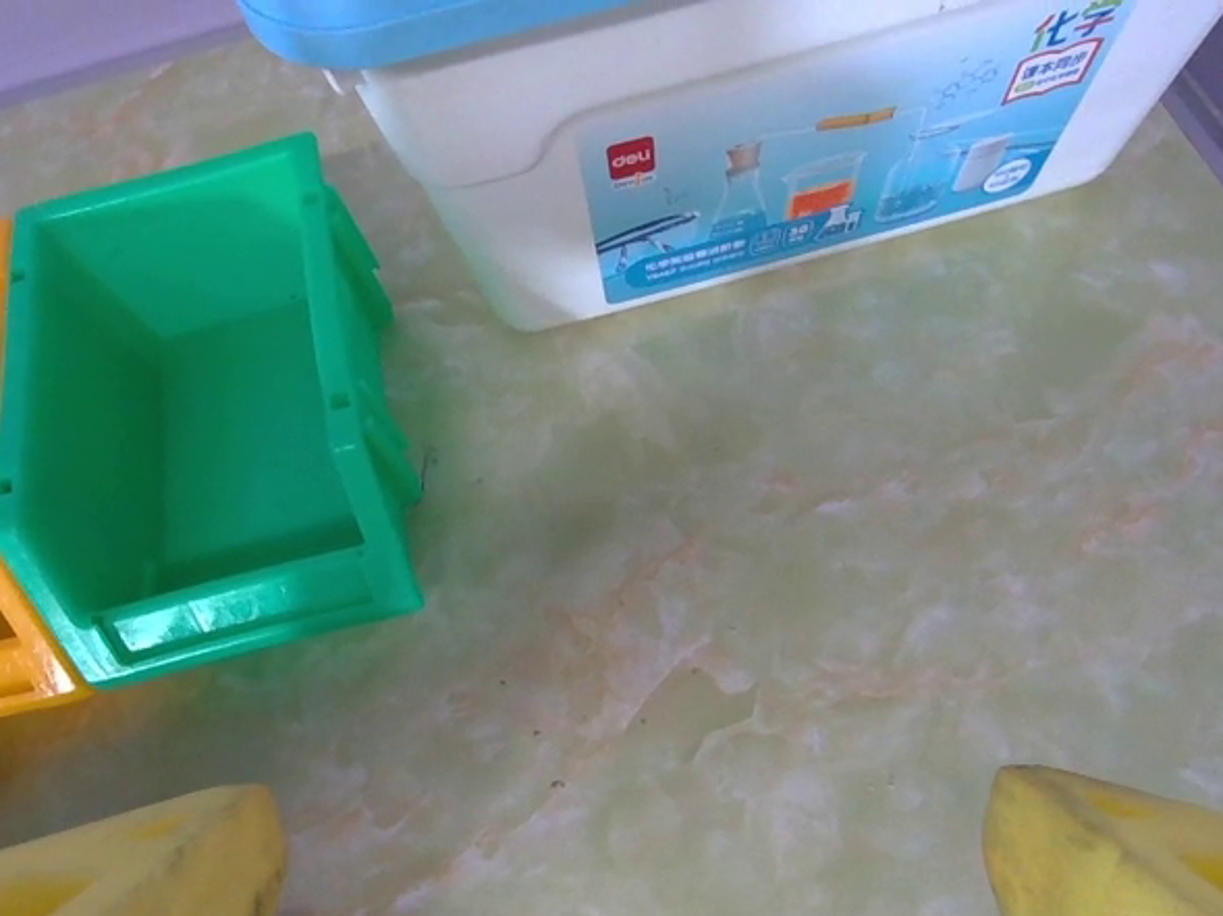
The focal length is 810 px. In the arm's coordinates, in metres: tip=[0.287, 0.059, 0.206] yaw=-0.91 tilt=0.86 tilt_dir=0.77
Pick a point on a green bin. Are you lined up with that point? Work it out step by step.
Green bin: pixel (219, 611)
Going straight down, the gripper lands at: (707, 842)
Offset right in the image ≈ -0.160 m
Offset up in the image ≈ 0.076 m
Image right, in the arm's axes = (cos(yaw), sin(yaw)) = (cos(-0.91), sin(-0.91)) = (0.614, -0.790)
Image up, in the arm's axes = (-sin(yaw), cos(yaw)) = (0.790, 0.614)
Move = offset right × image right + offset up × image up = -0.160 × (0.614, -0.790) + 0.076 × (0.790, 0.614) = (-0.038, 0.173) m
Goal = tip + move = (0.287, 0.059) + (-0.038, 0.173) = (0.249, 0.232) m
Length of the move = √((-0.038)² + 0.173²) = 0.177 m
Lined up (within 0.02 m)? 0.177 ≥ 0.02, so no
